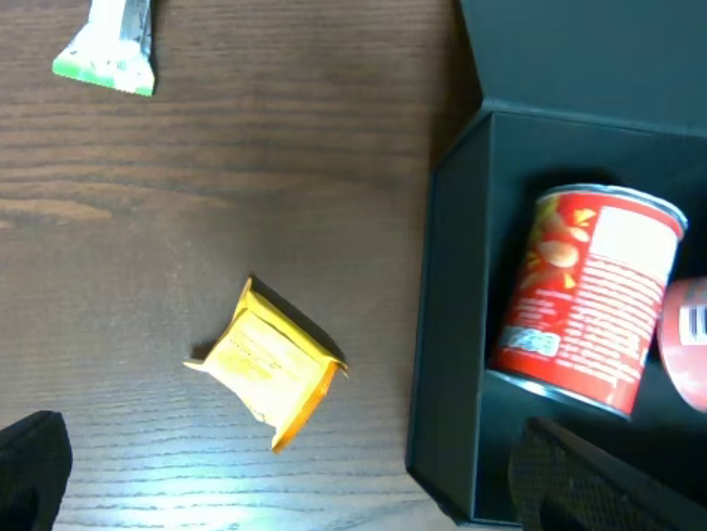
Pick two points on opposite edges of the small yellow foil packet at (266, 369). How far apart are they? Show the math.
Actual span ≈ 6.3 cm
Endpoints: (224, 332), (313, 411)
Span in pixels = √((313 − 224)² + (411 − 332)²) = 119 px
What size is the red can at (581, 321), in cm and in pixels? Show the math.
Actual span ≈ 10.4 cm
Endpoints: (560, 398), (619, 187)
Span in pixels = √((619 − 560)² + (398 − 187)²) = 219 px
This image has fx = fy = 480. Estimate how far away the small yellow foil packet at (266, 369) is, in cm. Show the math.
Distance = focal length × actual span / span in pixels = 480 × 6.3 / 119 = 25.4 cm
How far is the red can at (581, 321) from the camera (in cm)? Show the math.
Distance = focal length × actual span / span in pixels = 480 × 10.4 / 219 = 22.8 cm
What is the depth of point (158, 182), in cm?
29.4
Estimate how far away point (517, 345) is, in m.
0.233
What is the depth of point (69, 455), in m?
0.099
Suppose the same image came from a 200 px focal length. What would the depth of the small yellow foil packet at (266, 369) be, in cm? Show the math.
Distance = focal length × actual span / span in pixels = 200 × 6.3 / 119 = 10.6 cm
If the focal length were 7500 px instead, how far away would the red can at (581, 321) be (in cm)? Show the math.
Distance = focal length × actual span / span in pixels = 7500 × 10.4 / 219 = 356.2 cm
